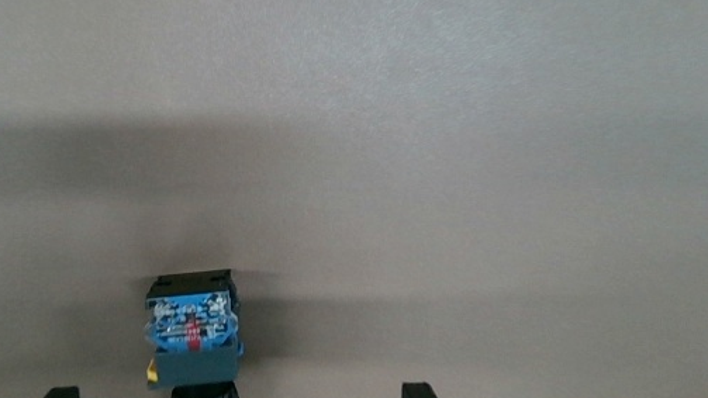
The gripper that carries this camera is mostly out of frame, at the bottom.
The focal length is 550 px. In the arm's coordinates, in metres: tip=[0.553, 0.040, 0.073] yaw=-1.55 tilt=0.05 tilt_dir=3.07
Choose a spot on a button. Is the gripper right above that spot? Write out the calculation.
Button: pixel (194, 380)
Spot straight below the gripper: (251, 309)
Offset right in the image: about -0.021 m
Offset up in the image: about -0.019 m
Image right, in the arm's axes = (cos(yaw), sin(yaw)) = (cos(-1.55), sin(-1.55)) = (0.021, -1.000)
Image up, in the arm's axes = (-sin(yaw), cos(yaw)) = (1.000, 0.021)
Move = offset right * image right + offset up * image up = -0.021 * (0.021, -1.000) + (-0.019) * (1.000, 0.021) = (-0.019, 0.021) m
Goal = tip + move = (0.553, 0.040) + (-0.019, 0.021) = (0.534, 0.061) m
Length of the move = sqrt((-0.019)^2 + 0.021^2) = 0.028 m
Lined up (within 0.02 m)? 0.028 >= 0.02, so no
